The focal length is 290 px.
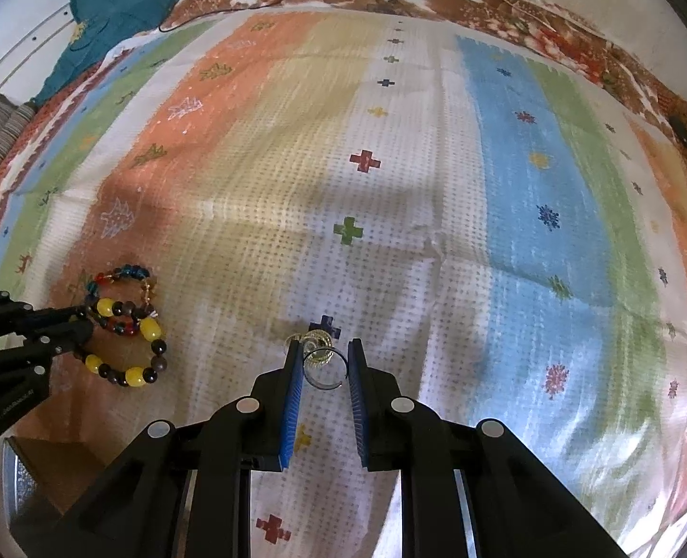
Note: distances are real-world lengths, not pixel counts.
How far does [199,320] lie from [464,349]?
146mm

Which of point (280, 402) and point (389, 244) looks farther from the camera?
point (389, 244)

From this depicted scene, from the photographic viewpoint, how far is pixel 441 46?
272 millimetres

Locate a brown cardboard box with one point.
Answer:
(59, 451)

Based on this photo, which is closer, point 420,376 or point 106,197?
point 420,376

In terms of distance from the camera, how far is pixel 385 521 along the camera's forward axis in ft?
0.355

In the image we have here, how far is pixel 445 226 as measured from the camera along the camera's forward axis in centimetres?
16.8

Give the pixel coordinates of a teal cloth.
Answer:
[111,12]

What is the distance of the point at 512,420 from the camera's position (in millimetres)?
128

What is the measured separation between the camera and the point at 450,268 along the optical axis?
6.20 inches

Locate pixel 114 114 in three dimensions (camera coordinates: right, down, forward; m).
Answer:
(-0.282, -0.208, 0.237)

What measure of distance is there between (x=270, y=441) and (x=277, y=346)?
0.080m

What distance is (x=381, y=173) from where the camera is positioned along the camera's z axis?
0.182 metres

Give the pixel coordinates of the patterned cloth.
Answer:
(512,207)

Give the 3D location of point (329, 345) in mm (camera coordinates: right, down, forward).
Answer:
(-7, 33, 145)

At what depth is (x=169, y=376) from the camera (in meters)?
0.140

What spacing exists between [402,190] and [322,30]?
30.1 cm

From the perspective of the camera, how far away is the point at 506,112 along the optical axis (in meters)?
0.220

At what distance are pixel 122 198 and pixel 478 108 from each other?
326 mm

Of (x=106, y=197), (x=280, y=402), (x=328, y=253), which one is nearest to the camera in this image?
(x=280, y=402)
